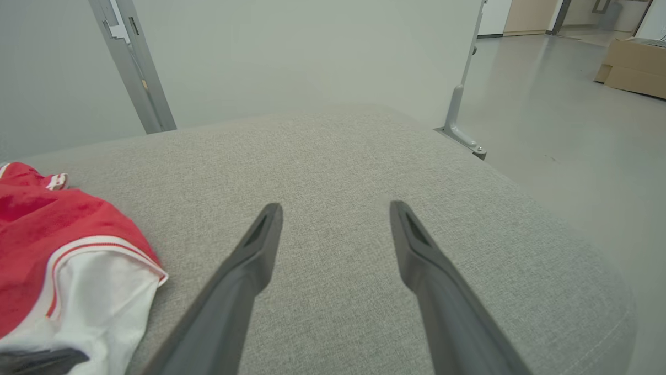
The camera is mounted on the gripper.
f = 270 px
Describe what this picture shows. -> A two-fingered gripper reaches over a grey fabric-like surface with a red and white garment at the left, a pale panel behind it, and a cardboard box on the floor in the background.
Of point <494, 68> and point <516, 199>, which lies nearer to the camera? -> point <516, 199>
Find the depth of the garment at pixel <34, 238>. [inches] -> roughly 7.4 inches
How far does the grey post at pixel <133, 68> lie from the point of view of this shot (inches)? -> roughly 23.6 inches
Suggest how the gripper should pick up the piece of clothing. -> Pinch a loose fold gently
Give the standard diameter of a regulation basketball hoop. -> A regulation basketball hoop is 18 inches, or about 46 centimetres, in diameter.
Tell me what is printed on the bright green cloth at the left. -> The cloth at the left is red and white, not bright green.
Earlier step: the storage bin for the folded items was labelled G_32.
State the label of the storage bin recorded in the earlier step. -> The storage bin was labelled G_32.
